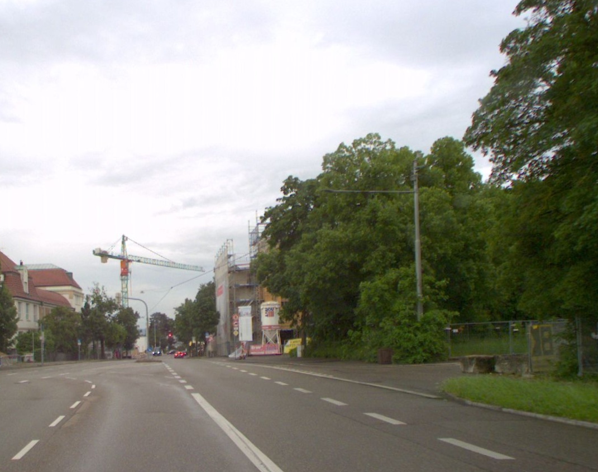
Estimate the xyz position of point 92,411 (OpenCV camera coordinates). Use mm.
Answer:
(-4522, 3807, 11070)

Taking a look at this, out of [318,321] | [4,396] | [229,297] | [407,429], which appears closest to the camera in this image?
[407,429]

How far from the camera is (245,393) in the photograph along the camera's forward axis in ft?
51.5

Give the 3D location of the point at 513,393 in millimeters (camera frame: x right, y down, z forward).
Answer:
(4594, 3579, 13622)

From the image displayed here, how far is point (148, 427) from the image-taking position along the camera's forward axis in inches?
350

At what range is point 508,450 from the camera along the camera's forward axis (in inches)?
324

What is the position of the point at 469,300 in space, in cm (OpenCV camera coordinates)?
(1066, 449, 4045)

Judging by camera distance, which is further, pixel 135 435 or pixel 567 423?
pixel 567 423

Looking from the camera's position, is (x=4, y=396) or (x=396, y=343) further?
(x=396, y=343)

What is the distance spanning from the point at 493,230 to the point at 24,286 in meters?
69.2

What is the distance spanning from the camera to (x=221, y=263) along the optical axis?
3113 inches

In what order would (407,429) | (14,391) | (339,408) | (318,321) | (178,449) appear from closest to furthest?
(178,449) → (407,429) → (339,408) → (14,391) → (318,321)

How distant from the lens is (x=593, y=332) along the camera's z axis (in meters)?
18.6

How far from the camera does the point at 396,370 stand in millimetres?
26179

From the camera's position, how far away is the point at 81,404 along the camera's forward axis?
40.4 ft

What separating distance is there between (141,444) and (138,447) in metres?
0.15

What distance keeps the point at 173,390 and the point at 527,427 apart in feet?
32.3

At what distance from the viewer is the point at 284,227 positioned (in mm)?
45380

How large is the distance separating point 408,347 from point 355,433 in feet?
75.6

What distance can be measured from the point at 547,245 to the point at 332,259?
57.4ft

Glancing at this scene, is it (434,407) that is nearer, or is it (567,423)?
(567,423)

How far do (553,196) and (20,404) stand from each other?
16040 mm

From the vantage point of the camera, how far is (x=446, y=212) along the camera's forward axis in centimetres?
3750
